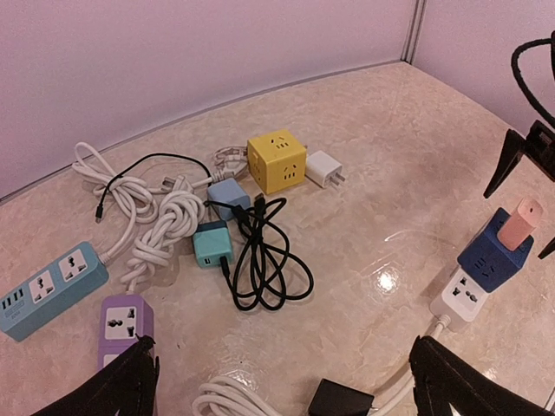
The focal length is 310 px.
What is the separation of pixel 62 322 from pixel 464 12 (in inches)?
42.13

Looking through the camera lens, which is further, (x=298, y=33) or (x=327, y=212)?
(x=298, y=33)

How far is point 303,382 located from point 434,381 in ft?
0.70

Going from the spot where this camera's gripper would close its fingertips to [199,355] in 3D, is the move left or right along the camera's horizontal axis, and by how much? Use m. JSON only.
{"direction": "left", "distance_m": 0.078}

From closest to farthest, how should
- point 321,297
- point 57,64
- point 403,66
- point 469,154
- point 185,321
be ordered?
point 185,321, point 321,297, point 57,64, point 469,154, point 403,66

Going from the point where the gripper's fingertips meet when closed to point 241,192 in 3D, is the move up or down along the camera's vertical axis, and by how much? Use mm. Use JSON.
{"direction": "up", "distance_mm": 70}

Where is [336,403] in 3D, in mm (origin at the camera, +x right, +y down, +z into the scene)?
(49, 164, 220)

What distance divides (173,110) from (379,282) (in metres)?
0.47

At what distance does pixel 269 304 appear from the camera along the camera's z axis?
1.018 ft

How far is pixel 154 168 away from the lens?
0.45 meters

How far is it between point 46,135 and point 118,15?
0.24 m

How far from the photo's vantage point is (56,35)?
327mm

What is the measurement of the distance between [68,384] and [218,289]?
204 millimetres

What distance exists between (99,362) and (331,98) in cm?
59.8

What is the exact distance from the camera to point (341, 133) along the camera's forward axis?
517 mm

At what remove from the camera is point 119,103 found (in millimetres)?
473

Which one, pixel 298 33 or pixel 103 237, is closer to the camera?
pixel 103 237

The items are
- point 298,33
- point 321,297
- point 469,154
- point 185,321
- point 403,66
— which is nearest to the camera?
point 185,321

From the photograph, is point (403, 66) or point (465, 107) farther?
point (403, 66)

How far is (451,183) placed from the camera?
442 mm

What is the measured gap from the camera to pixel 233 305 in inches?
12.16

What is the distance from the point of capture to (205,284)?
0.32m

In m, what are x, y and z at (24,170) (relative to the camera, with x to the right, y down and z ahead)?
(-0.466, -0.070, 0.424)

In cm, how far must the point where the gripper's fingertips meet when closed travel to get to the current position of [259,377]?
19.8

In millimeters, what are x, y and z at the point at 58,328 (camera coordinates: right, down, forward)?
(-254, 138, 272)

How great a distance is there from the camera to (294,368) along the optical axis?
0.871ft

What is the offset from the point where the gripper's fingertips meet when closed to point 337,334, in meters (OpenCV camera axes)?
(0.059, 0.076, 0.195)
